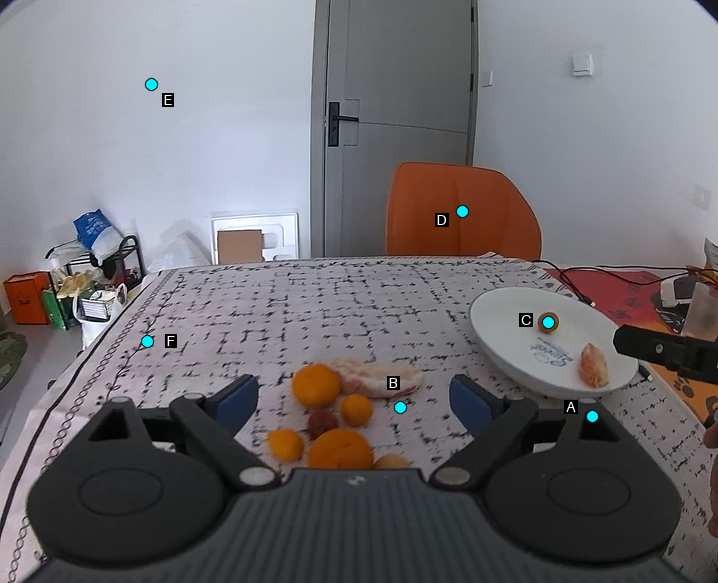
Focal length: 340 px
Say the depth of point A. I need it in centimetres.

7.5

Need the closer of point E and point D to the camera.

point D

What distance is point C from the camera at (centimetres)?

35.0

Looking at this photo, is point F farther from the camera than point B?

Yes

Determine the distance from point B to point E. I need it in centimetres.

190.1

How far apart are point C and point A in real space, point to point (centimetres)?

31.7

